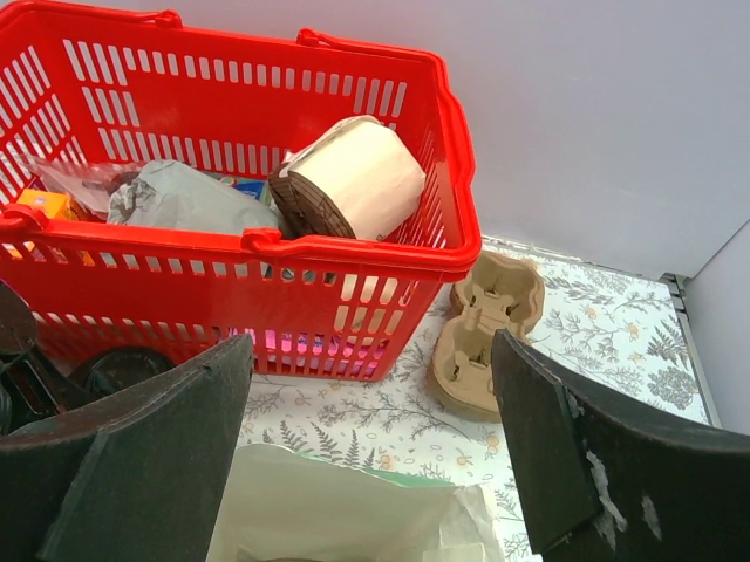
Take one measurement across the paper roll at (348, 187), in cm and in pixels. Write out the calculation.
Physical span ≈ 13.5 cm
Endpoints: (292, 225), (407, 150)
Span in pixels = √((407 − 292)² + (225 − 150)²) = 137 px
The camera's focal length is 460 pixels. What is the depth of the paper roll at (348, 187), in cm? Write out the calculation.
Distance from the camera = focal length × physical span / span in pixels = 460 × 13.5 / 137 = 45.3 cm
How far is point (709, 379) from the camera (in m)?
0.60
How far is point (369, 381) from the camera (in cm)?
50.5
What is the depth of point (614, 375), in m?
0.56
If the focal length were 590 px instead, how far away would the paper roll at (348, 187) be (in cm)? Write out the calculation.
Distance from the camera = focal length × physical span / span in pixels = 590 × 13.5 / 137 = 58.1 cm
